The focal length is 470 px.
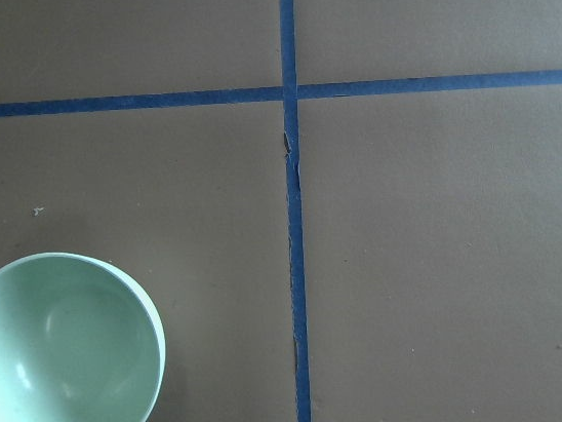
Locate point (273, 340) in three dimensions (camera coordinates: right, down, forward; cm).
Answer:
(-0.6, 9.6, 35.2)

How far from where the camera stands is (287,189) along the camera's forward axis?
1.143 feet

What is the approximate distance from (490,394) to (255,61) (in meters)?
0.298

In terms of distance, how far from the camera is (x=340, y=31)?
34.3cm

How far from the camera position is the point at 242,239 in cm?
35.1

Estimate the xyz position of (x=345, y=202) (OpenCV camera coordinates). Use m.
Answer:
(0.047, -0.006, 0.346)

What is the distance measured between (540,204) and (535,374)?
0.404 feet

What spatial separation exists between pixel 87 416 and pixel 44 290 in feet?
0.312

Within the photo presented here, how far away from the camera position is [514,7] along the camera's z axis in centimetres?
33.6

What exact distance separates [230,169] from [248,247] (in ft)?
0.194

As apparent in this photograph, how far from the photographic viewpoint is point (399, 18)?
0.341 m

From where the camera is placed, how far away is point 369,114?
34.4 cm

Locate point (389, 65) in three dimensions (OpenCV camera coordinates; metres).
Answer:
(0.078, -0.106, 0.342)

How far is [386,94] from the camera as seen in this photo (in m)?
0.343

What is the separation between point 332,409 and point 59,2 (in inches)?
14.32

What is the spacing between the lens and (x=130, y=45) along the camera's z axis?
0.351 metres

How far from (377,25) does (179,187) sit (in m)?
0.187

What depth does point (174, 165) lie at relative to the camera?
0.352 metres
